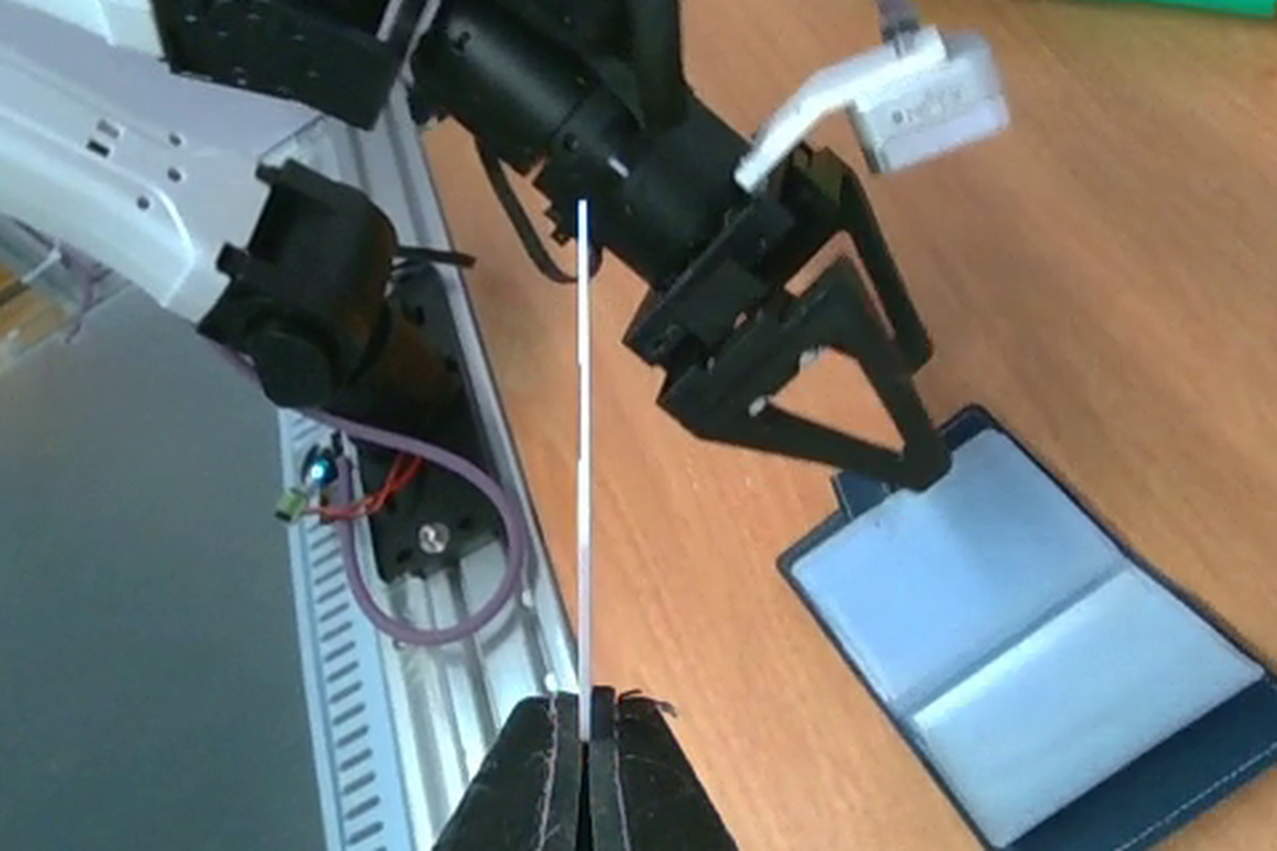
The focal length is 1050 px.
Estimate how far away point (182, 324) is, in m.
0.710
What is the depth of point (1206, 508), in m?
0.362
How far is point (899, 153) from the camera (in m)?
0.302
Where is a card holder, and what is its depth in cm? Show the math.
Pixel: (1081, 708)
Endpoints: (905, 735), (1140, 560)
Size in the image = √((1140 - 905)² + (735 - 560)²) = 293 px
True size ≈ 10.0 cm
Distance from the camera = focal length × true size / size in the image = 1050 × 10.0 / 293 = 35.8 cm
